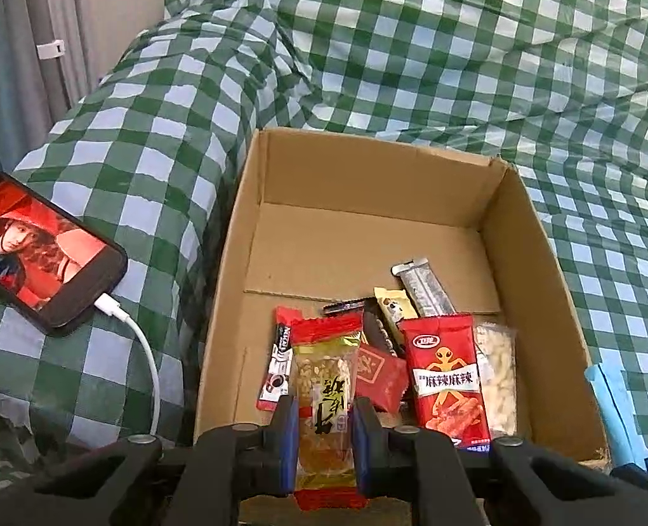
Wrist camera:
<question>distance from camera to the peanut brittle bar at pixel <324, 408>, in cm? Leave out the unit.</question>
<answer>14.0</answer>
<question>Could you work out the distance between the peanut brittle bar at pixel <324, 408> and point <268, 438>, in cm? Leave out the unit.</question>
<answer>4.0</answer>
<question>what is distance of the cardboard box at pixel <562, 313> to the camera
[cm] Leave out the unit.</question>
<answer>36.1</answer>
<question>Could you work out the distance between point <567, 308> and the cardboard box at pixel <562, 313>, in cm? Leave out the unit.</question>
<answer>0.9</answer>
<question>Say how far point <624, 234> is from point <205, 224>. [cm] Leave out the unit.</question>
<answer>61.1</answer>
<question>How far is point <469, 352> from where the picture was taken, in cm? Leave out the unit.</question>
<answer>37.9</answer>
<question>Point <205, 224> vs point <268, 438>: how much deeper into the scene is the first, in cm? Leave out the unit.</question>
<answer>29.5</answer>
